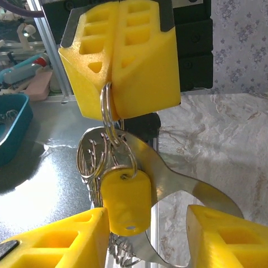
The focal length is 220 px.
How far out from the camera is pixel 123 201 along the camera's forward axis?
0.334 ft

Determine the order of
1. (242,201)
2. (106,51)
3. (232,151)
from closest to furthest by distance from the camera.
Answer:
1. (106,51)
2. (242,201)
3. (232,151)

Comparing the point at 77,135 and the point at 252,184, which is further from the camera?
the point at 77,135

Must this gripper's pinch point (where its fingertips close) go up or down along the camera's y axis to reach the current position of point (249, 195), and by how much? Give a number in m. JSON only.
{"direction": "down", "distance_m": 0.083}

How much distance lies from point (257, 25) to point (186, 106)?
0.289 metres

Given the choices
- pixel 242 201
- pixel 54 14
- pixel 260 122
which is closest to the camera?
pixel 54 14

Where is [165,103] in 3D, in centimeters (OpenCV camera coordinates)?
(1.3, -1.3, 9.2)

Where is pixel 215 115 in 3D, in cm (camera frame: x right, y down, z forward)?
(22.4, -5.2, 59.1)

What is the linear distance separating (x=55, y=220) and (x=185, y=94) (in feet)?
1.653

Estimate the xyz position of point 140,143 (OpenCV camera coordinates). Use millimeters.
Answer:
(3, 4, 95)

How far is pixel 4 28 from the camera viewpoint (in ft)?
3.786

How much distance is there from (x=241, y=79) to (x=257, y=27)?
0.518ft

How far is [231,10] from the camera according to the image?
55.8 centimetres

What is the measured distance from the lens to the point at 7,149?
20.52 inches

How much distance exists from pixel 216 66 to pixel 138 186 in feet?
2.169

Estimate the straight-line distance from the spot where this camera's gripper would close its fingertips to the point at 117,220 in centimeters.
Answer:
2.0

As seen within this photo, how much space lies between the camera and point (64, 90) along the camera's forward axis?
743mm

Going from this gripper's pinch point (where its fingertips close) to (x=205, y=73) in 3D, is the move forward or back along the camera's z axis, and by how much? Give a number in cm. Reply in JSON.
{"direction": "forward", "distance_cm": 5.2}

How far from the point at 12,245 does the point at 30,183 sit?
1.544ft

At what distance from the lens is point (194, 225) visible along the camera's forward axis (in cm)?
8.0

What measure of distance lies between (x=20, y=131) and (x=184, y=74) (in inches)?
21.44

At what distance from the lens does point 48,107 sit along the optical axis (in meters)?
0.705

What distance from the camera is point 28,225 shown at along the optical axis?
41.6 centimetres

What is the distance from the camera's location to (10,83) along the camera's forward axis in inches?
32.21

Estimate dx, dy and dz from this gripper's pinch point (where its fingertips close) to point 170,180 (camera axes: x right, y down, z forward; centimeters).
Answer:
(1.1, -1.3, 1.0)

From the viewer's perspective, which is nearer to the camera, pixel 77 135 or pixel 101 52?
pixel 101 52

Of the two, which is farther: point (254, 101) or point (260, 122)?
point (254, 101)
